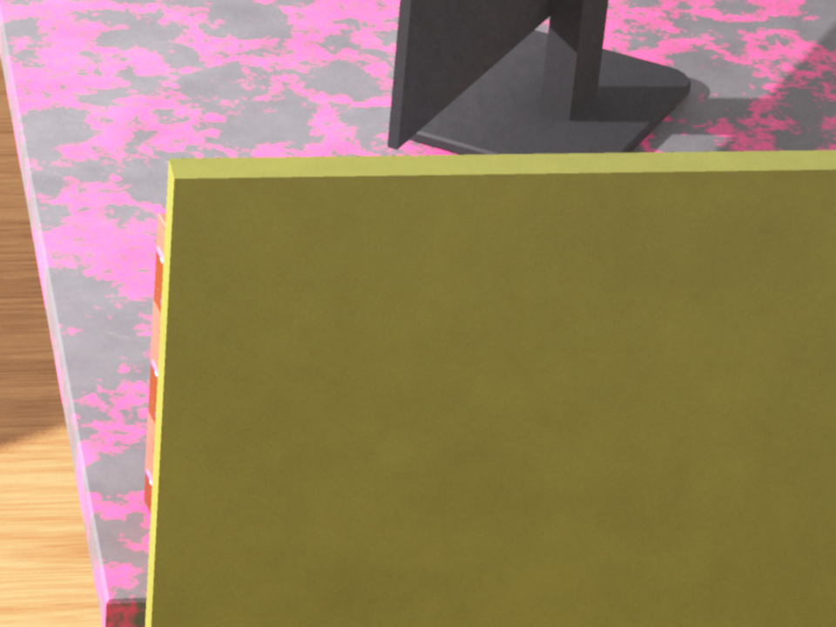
### How distant is the point at (616, 128) from the monitor at pixel (525, 84)?
A: 0.06 metres B: 0.27 metres C: 0.09 metres D: 0.16 metres
C: 0.09 metres

### How distant is the point at (448, 144) from the point at (517, 219)?
A: 0.91 metres B: 0.48 metres
A: 0.91 metres

### How distant is the point at (290, 44) from the point at (472, 152)?
A: 0.23 metres B: 0.96 metres C: 0.46 metres
A: 0.23 metres

### How distant is the point at (461, 232) from the point at (500, 285)?
0.04 metres

### Measured from the camera, is the monitor at pixel (525, 84) farther than the point at (500, 285)?
A: Yes B: No
A: Yes

### Going by depth from the camera, is the point at (517, 219) the nearer one relative to the point at (472, 152)?
A: Yes B: No
A: Yes

### How far away does the point at (616, 128) sit from the point where this was shot?
A: 0.59 metres B: 1.55 metres C: 0.96 metres D: 2.51 metres
D: 2.51 metres

